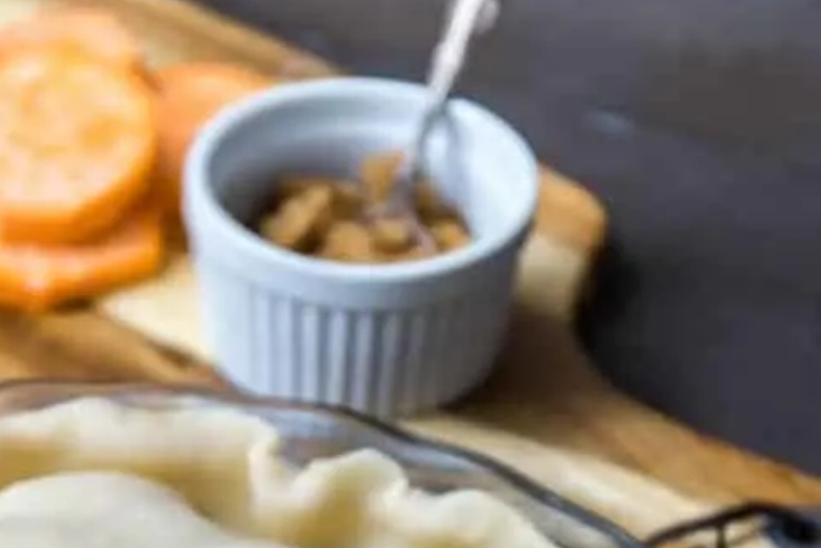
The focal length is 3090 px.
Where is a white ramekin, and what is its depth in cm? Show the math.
Location: (340, 301)
Edges: (187, 178), (508, 314)
Apparent size = √((508 - 187)² + (314 - 178)²) = 349 px
True size ≈ 8.2 cm
Distance = focal length · true size / apparent size = 3090 · 8.2 / 349 = 72.6 cm
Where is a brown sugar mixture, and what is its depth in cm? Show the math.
Location: (360, 218)
Edges: (262, 211), (465, 224)
Apparent size = √((465 - 262)² + (224 - 211)²) = 203 px
True size ≈ 4.9 cm
Distance = focal length · true size / apparent size = 3090 · 4.9 / 203 = 74.6 cm
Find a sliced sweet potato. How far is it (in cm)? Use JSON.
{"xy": [33, 267], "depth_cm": 76.6}
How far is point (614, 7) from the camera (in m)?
0.863
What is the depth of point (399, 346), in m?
0.723
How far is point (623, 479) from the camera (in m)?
0.728
